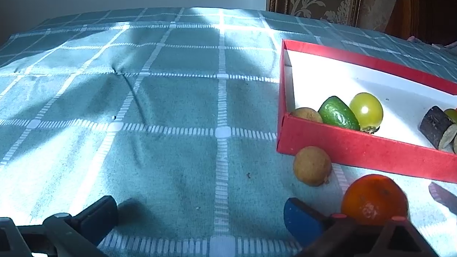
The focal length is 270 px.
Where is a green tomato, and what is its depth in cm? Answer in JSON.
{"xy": [366, 110], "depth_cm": 20.6}
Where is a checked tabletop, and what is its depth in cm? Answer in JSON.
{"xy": [135, 129], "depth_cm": 22.1}
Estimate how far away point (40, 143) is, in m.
0.204
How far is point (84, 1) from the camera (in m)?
0.729
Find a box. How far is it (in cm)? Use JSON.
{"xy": [373, 150], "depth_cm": 17.1}
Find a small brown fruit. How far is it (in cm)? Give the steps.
Location: (312, 165)
Endpoints: (305, 184), (319, 147)
Span in pixels = sqrt((319 - 305)^2 + (184 - 147)^2) = 40 px
Actual span: about 2.6 cm
Depth = focal length * actual span / span in pixels = 270 * 2.6 / 40 = 17.6 cm
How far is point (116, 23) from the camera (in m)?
0.495
